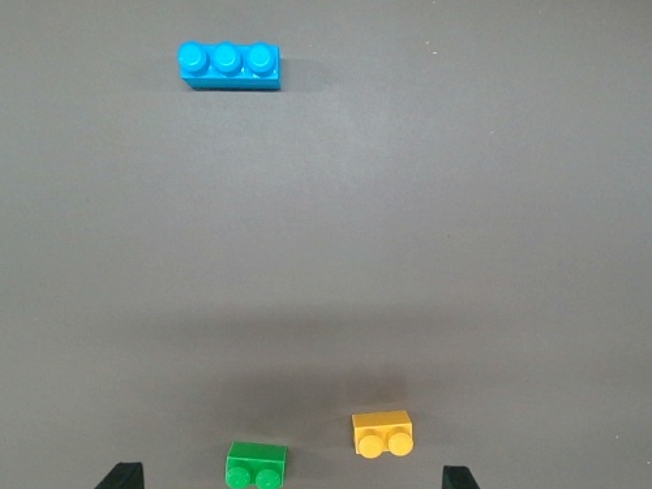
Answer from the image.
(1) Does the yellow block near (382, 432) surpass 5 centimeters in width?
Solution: Yes.
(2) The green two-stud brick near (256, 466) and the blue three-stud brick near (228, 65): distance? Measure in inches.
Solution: 16.0 inches.
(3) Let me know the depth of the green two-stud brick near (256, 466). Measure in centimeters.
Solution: 53.9 centimeters.
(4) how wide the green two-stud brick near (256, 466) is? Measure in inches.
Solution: 2.5 inches.
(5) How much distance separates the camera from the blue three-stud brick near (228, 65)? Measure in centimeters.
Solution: 47.2 centimeters.
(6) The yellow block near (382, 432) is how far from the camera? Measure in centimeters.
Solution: 54.1 centimeters.
